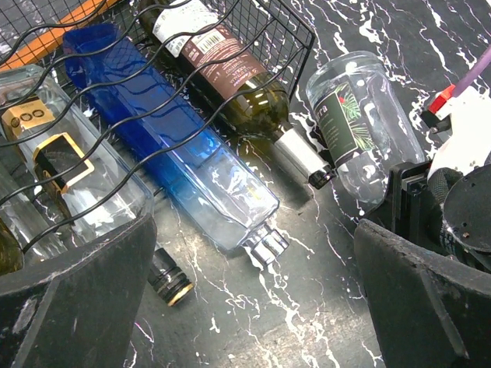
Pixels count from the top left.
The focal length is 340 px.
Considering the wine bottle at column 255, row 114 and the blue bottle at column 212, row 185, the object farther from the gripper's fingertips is the wine bottle.
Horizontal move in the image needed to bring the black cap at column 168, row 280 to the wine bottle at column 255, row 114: right.
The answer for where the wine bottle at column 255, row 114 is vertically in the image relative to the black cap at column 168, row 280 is up.
